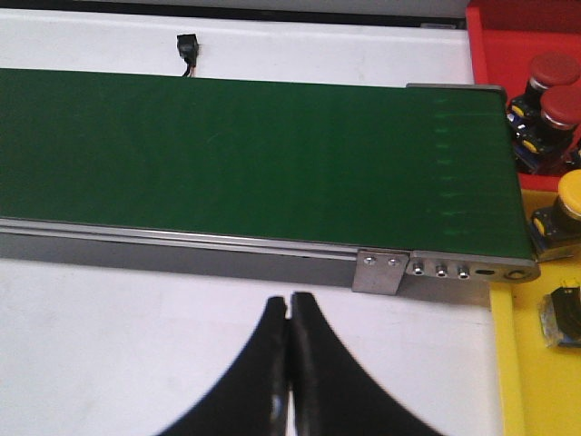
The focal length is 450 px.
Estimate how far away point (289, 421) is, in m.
0.086
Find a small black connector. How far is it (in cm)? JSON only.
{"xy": [187, 44], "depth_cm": 48.9}
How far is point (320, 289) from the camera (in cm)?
35.2
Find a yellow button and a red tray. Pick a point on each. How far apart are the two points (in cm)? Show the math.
Yellow button: pixel (572, 193), depth ~ 29.7 cm
Red tray: pixel (508, 36), depth ~ 48.8 cm
Offset across the image ~ 18.3 cm
Depth offset = 48.8 - 29.7 = 19.1 cm
Distance = sqrt(offset across the image**2 + depth offset**2) = sqrt(18.3**2 + 19.1**2) = 26.5 cm
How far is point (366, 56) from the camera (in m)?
0.487
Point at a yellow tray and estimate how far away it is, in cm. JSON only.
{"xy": [536, 362], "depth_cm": 31.3}
